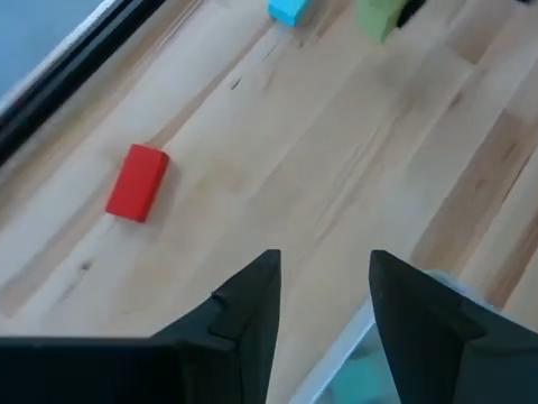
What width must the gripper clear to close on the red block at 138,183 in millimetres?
31 millimetres
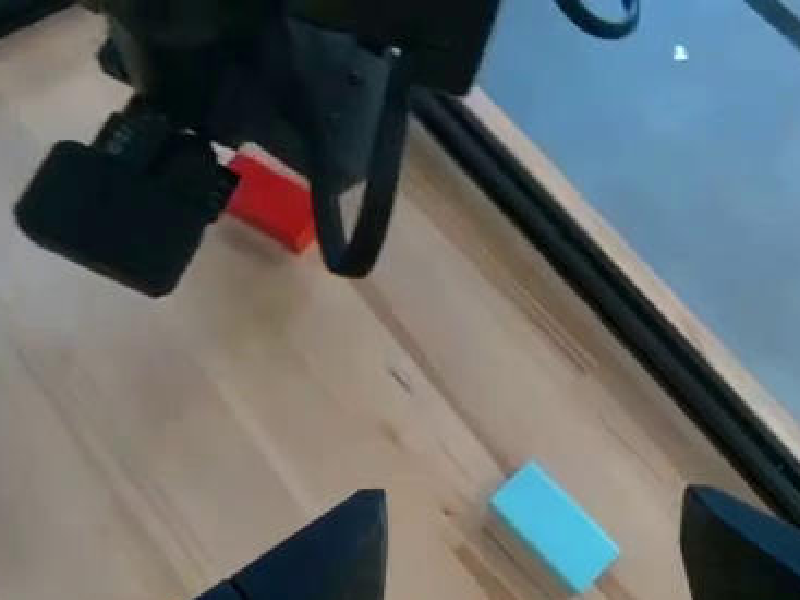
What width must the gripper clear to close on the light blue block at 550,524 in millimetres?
31 millimetres
